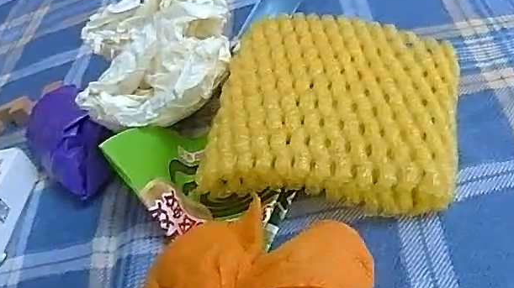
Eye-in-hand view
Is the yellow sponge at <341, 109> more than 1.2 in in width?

yes

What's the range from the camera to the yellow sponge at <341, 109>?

In this image, the depth of the yellow sponge at <341, 109> is roughly 15.6 cm.

